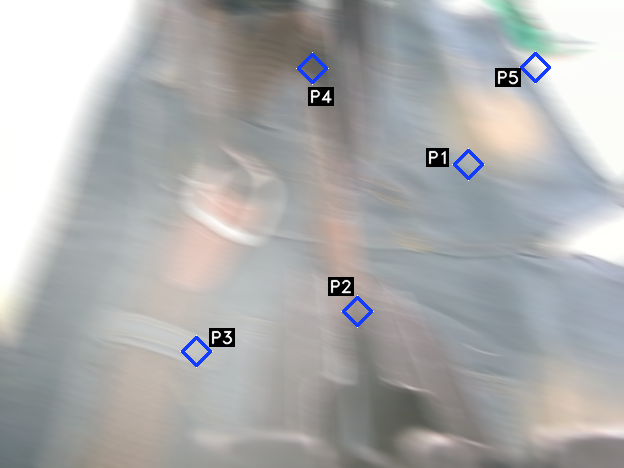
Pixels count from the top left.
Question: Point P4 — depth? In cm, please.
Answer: 12.8

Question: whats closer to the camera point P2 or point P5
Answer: point P2

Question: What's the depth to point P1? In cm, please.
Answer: 31.8

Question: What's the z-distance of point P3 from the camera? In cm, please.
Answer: 17.0

